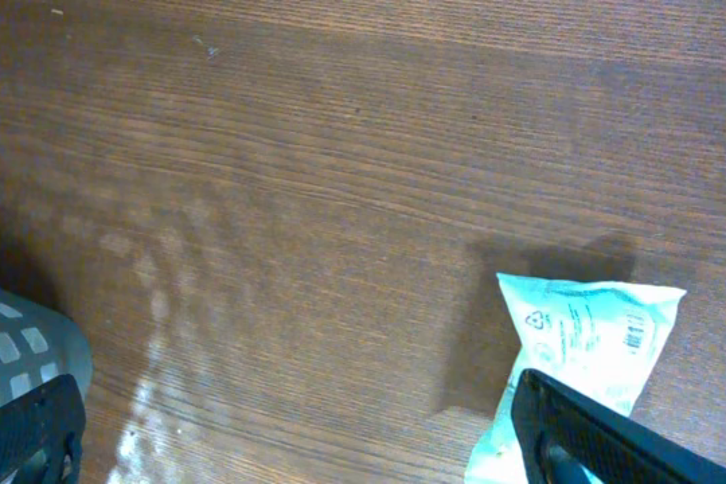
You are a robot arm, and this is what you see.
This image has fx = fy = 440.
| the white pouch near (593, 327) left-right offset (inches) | right: 5.5 |
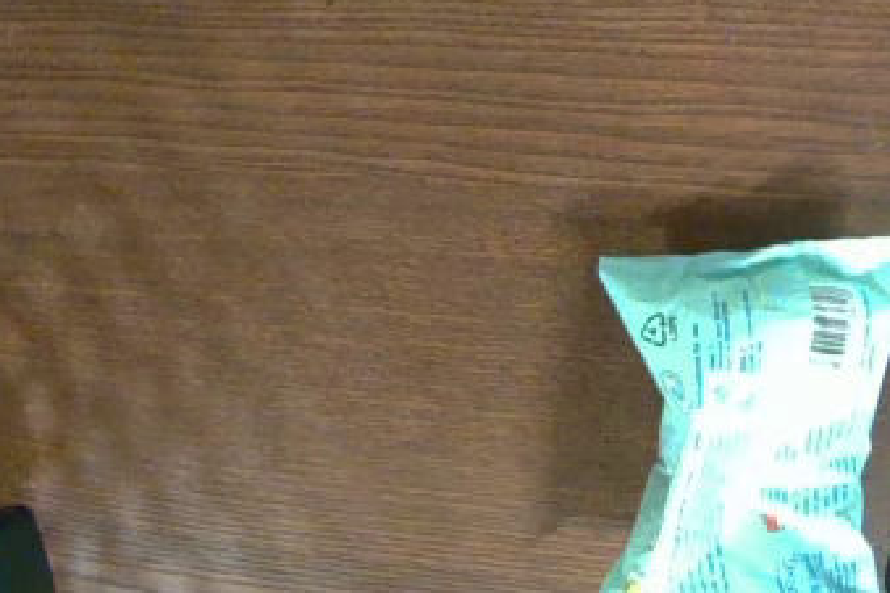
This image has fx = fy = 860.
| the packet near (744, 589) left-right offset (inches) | right: 2.8 |
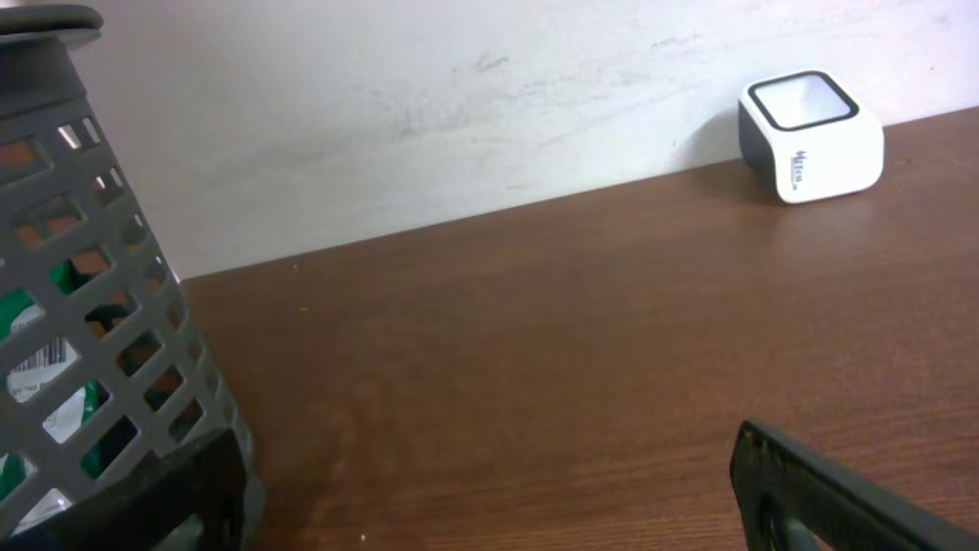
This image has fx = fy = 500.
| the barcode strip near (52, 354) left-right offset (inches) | left: 6.9 |
